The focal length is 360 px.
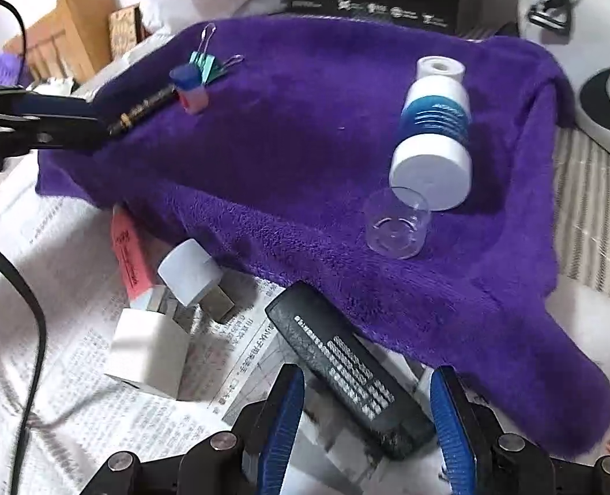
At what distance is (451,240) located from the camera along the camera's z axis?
14.8 centimetres

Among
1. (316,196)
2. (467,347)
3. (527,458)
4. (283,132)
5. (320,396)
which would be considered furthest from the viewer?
(283,132)

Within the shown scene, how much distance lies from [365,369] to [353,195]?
0.088m

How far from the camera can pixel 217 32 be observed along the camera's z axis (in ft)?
0.981

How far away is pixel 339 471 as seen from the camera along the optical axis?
4.19 inches

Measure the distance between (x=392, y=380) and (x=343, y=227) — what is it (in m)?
0.074

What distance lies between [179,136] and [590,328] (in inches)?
10.48

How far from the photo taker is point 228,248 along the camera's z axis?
0.147 m

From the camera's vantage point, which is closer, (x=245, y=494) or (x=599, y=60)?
(x=245, y=494)

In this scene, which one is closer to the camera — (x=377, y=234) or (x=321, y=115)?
(x=377, y=234)

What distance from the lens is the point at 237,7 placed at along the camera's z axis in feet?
1.195

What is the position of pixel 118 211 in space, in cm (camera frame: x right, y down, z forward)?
(-10.9, -2.3, 18.6)

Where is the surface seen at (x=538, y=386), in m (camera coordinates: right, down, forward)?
(0.074, 0.044, 0.089)

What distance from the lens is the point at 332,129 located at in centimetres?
20.6

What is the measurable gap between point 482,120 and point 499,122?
0.011 m

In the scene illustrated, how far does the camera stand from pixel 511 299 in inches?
3.61

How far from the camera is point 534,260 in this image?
0.329 ft

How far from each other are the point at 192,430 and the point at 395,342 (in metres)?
0.088

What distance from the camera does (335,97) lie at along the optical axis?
229mm

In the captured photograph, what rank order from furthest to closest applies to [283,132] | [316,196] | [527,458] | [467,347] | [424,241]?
[283,132] → [316,196] → [424,241] → [467,347] → [527,458]

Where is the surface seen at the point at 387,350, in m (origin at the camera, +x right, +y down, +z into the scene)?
(0.031, 0.039, 0.130)

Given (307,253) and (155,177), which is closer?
(307,253)

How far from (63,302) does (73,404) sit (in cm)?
6.4
